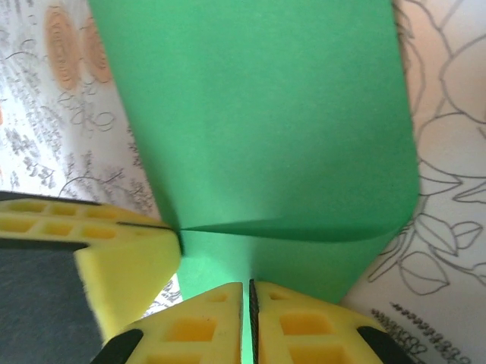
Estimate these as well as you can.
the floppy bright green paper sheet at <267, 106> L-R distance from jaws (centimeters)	right: 0.5
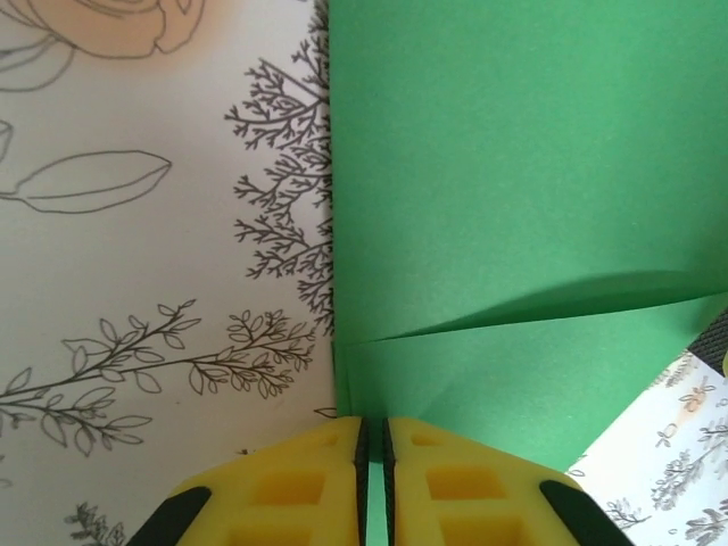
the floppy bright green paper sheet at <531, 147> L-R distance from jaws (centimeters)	right: 3.2
